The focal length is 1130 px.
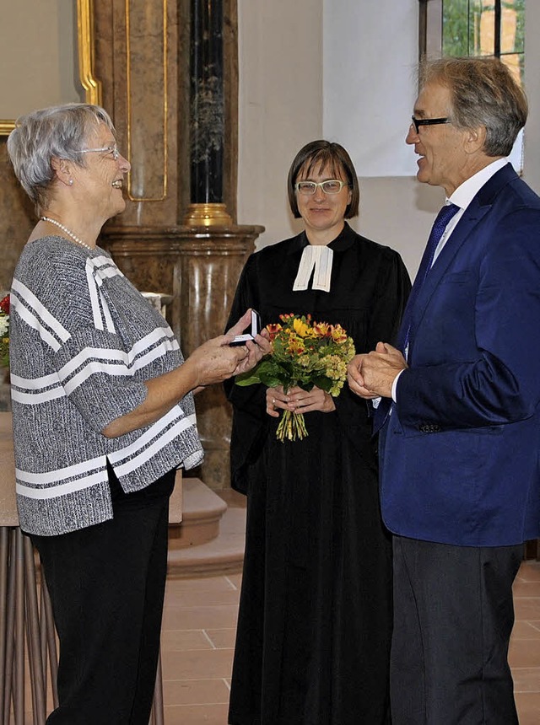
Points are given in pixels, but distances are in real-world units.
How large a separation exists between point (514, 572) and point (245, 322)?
1.01 meters

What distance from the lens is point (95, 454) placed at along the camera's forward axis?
2680 mm

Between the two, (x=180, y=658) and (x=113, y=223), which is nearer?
(x=180, y=658)

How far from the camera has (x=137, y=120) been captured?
25.3ft

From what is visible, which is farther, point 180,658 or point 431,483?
point 180,658

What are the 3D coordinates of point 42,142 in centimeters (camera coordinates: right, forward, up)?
(-56, 279, 54)

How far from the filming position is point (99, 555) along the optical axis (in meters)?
2.75

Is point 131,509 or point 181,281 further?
point 181,281

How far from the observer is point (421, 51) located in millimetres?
8227

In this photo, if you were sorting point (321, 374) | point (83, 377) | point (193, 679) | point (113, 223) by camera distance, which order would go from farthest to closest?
point (113, 223) > point (193, 679) > point (321, 374) > point (83, 377)

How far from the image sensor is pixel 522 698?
14.3ft

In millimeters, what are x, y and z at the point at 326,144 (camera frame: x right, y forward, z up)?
(198, 3930, 759)

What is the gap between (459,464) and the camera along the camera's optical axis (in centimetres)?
263

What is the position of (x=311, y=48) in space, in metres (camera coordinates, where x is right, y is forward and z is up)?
(0.30, 8.07, 2.25)

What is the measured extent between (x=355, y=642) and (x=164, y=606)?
2.15m

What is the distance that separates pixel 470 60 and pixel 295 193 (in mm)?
1197

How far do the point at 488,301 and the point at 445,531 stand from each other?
21.7 inches

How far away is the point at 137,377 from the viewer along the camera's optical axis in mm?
2756

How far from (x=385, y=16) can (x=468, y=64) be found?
5.76 metres

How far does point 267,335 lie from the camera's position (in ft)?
11.1

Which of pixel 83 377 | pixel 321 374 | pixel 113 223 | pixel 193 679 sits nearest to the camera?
pixel 83 377

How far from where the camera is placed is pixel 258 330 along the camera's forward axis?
12.3 ft

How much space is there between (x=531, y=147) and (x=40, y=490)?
4.94 meters
